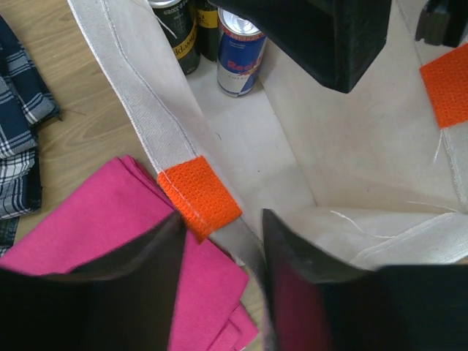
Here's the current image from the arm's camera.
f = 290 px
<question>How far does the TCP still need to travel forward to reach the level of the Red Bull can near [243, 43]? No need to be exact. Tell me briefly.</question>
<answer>About 19 cm along the axis.</answer>
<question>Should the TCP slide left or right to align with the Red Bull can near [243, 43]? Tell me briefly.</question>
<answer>Looks like right.</answer>
